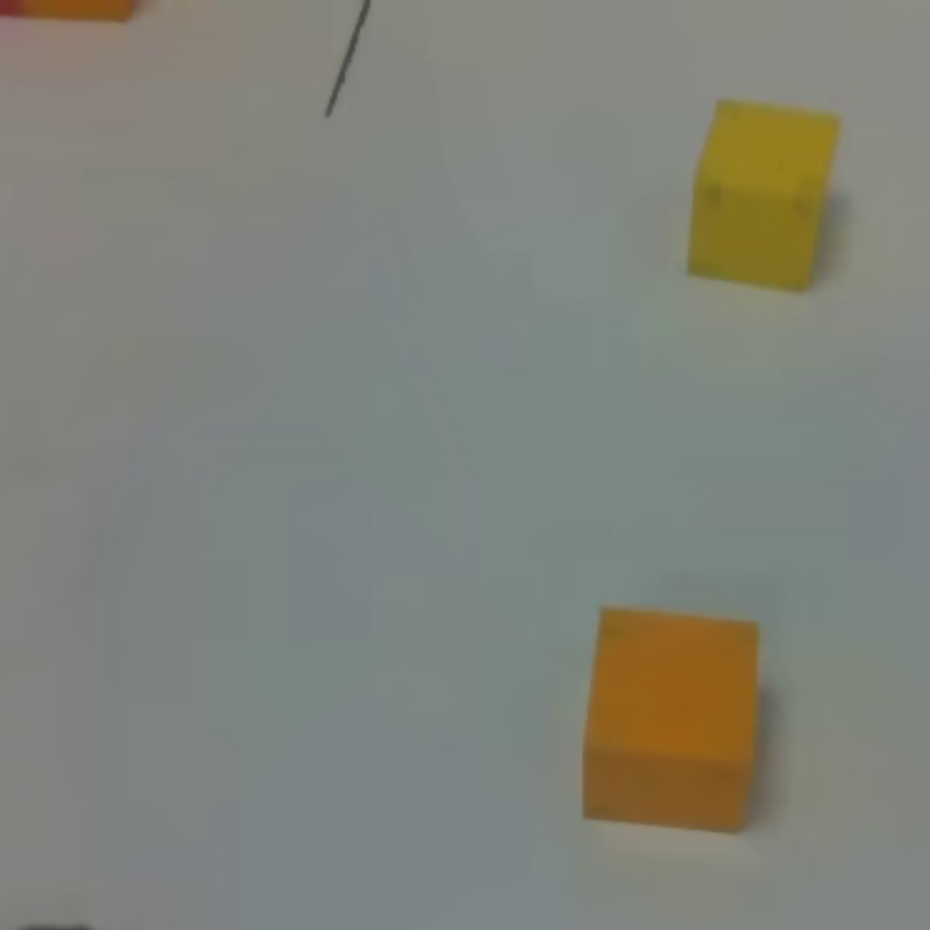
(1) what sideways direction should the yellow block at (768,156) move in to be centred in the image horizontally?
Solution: left
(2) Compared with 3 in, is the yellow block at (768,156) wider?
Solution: no
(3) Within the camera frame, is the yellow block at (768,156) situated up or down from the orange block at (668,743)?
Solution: up
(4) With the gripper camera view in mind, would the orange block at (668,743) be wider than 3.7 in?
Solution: no
